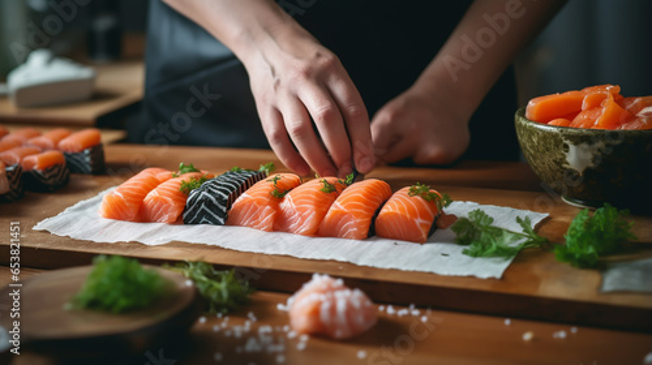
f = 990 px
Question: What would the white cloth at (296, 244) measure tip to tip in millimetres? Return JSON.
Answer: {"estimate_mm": 414}

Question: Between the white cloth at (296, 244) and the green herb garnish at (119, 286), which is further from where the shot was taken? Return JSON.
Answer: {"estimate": "white cloth"}

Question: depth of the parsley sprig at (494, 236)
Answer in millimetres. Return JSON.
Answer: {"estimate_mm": 794}

